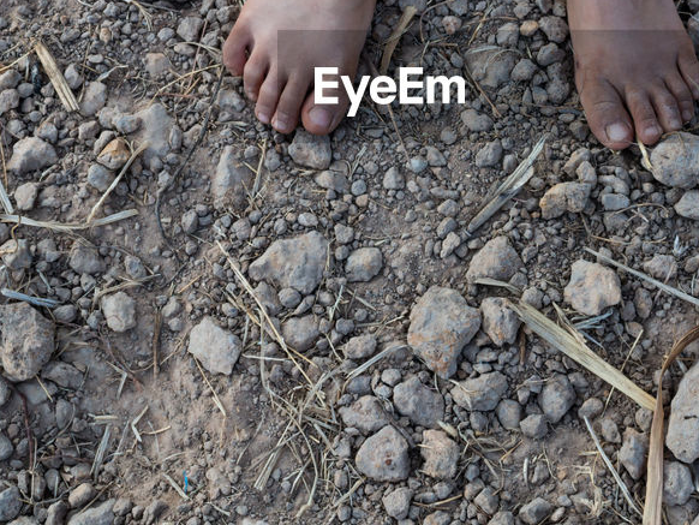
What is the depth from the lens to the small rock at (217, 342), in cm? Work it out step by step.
Opposite edges: (190, 329), (235, 363)
True size across the line of sight ≈ 2.9 cm
Size in pixels = √((235 − 190)² + (363 − 329)²) = 56 px
Focal length ≈ 1820 px
Depth = focal length × true size ÷ size in pixels = 1820 × 2.9 ÷ 56 = 94.2 cm
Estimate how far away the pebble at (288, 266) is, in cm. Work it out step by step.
Opposite edges: (250, 266), (326, 266)
True size across the line of sight ≈ 4.0 cm
Size in pixels = 326 − 250 = 76 px
Depth = focal length × true size ÷ size in pixels = 1820 × 4.0 ÷ 76 = 95.8 cm
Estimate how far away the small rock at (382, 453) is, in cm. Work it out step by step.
Opposite edges: (388, 425), (388, 482)
True size across the line of sight ≈ 2.9 cm
Size in pixels = 482 − 425 = 57 px
Depth = focal length × true size ÷ size in pixels = 1820 × 2.9 ÷ 57 = 92.6 cm
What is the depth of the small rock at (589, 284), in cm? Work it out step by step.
Opposite edges: (563, 292), (621, 292)
True size across the line of sight ≈ 3.0 cm
Size in pixels = 621 − 563 = 58 px
Depth = focal length × true size ÷ size in pixels = 1820 × 3.0 ÷ 58 = 94.1 cm
